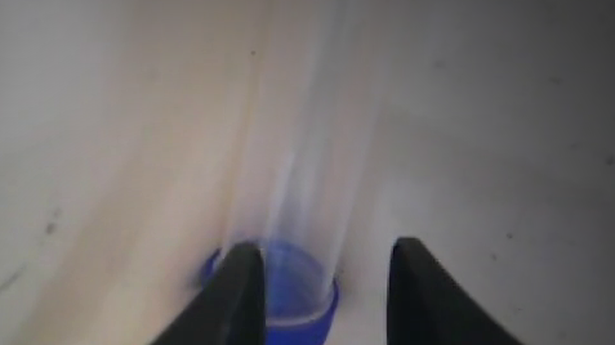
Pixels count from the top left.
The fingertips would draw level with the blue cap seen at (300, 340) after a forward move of 0.03 meters.
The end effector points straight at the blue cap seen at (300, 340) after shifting 0.01 meters to the left and 0.04 meters down.
